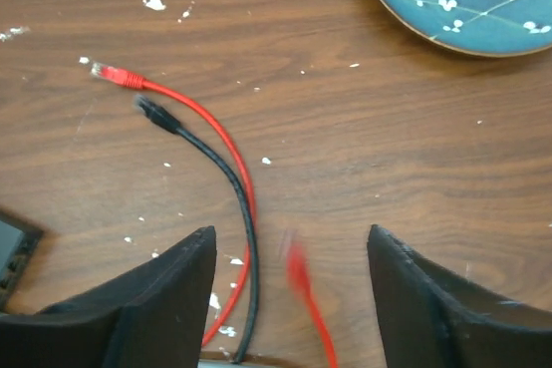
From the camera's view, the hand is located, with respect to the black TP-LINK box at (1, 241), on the right.
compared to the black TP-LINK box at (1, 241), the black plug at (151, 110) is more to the right in this shot.
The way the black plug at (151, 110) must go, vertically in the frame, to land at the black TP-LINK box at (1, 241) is down.
